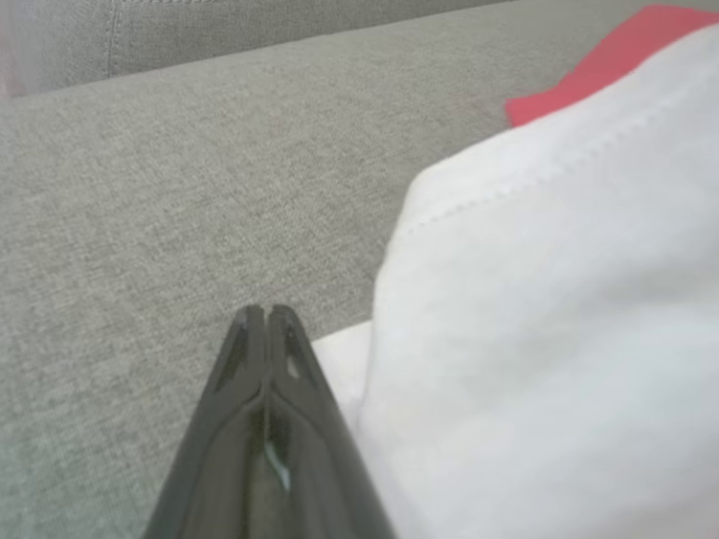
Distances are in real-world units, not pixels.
Measure how far the spot at pixel [201, 502] and the spot at pixel [211, 365] are from each other. Roughly is fine. Reply in plain English.
Close to 0.03m.
Which sits closer to the camera, the spot at pixel [211, 365] or the spot at pixel [98, 201], in this frame? Reply in plain English.
The spot at pixel [211, 365] is nearer.
Which has the larger distance to the camera, the spot at pixel [245, 199] or the spot at pixel [242, 380]? Reply in plain English.
Probably the spot at pixel [245, 199].
